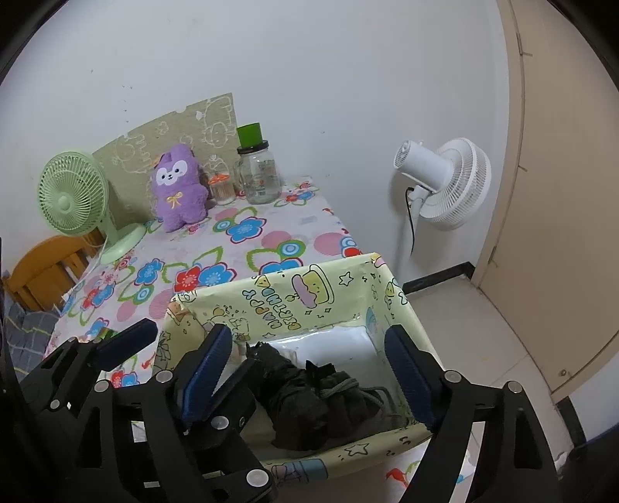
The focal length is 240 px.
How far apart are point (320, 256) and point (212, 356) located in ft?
0.965

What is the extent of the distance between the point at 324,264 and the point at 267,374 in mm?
104

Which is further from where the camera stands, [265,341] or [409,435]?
[265,341]

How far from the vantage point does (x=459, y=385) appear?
0.205ft

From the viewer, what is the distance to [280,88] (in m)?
0.498

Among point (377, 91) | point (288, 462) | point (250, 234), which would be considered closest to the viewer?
point (288, 462)

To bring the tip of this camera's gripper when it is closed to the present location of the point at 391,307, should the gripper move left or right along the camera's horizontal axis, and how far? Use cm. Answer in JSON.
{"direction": "right", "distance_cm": 6.4}

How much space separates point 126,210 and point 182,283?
0.467m

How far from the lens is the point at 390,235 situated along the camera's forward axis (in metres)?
0.884

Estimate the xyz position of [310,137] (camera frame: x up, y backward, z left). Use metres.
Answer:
(0.361, -0.604, -0.009)

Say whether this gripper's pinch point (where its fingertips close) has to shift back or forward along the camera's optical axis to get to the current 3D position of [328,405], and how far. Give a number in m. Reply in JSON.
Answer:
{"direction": "forward", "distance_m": 0.028}

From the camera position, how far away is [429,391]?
0.213 feet

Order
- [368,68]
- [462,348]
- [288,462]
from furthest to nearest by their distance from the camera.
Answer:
[462,348] > [368,68] > [288,462]

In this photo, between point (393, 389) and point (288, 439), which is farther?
point (393, 389)

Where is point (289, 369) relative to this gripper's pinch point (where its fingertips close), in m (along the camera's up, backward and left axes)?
(-0.047, -0.049, 0.015)

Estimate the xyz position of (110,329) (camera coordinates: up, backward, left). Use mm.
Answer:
(-103, -275, 317)

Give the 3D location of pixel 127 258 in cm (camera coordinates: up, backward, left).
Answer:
(1.8, -47.3, 44.9)

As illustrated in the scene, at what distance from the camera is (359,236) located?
85.5cm

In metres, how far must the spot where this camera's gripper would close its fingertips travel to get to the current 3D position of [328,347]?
0.125

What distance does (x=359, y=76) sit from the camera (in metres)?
0.504

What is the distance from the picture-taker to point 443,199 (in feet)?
1.822

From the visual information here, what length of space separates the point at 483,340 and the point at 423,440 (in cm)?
118.3

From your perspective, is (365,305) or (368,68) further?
(368,68)

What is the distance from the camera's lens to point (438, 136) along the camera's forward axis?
654 millimetres

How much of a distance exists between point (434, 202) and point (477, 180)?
0.156 metres

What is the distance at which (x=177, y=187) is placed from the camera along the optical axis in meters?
0.490

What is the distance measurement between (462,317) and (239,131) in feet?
4.103
